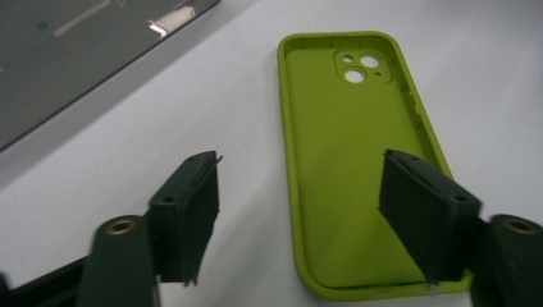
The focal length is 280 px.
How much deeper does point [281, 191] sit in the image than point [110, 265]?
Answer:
Approximately 8.4 centimeters
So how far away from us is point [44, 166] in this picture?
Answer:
Approximately 14.4 centimeters
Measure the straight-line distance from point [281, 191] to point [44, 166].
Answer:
Approximately 12.4 centimeters
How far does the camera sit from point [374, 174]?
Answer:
Approximately 14.1 centimeters
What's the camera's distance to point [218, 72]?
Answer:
Approximately 17.7 centimeters
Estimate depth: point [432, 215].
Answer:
Approximately 7.2 centimeters
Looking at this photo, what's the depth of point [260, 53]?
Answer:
Approximately 18.6 centimeters
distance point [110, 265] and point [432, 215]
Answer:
Approximately 7.5 centimeters
